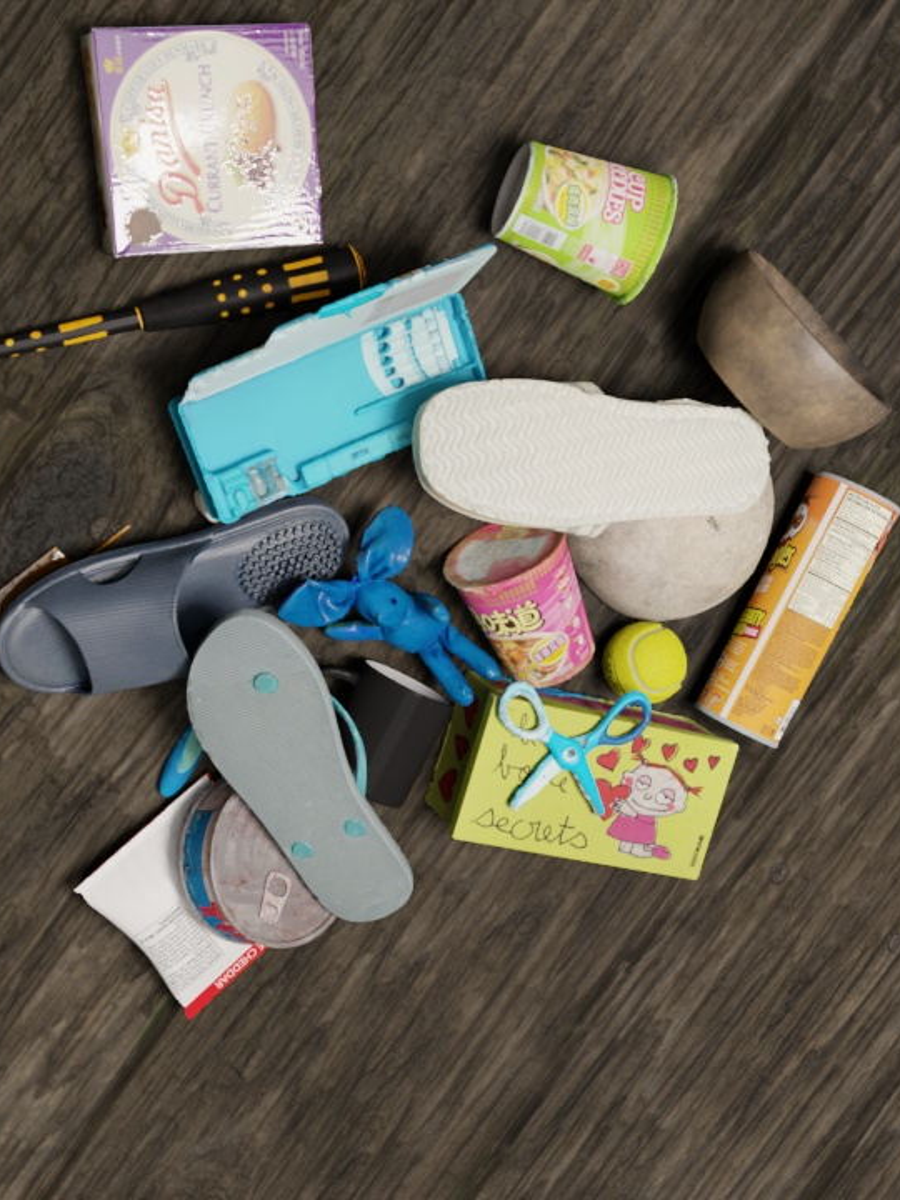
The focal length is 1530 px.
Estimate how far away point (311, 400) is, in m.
1.01
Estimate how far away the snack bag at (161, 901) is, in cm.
115.3
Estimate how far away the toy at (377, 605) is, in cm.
112.2
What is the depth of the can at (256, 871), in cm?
113.1
